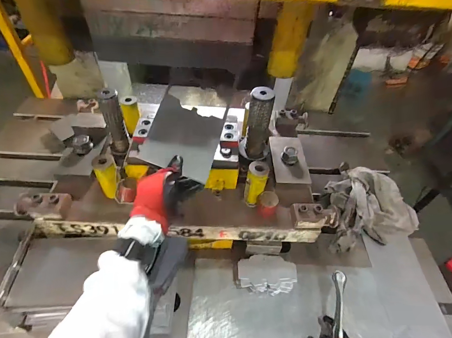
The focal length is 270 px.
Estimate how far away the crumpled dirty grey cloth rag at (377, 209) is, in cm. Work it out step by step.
Edges: (324, 188), (418, 227)
Real span ≈ 26.9 cm
Span in pixels = √((418 − 324)² + (227 − 188)²) = 102 px
Distance = focal length × real span ÷ span in pixels = 270 × 26.9 ÷ 102 = 71.2 cm
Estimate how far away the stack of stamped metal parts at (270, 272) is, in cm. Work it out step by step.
Edges: (237, 274), (297, 274)
Real span ≈ 13.0 cm
Span in pixels = 297 − 237 = 60 px
Distance = focal length × real span ÷ span in pixels = 270 × 13.0 ÷ 60 = 58.5 cm
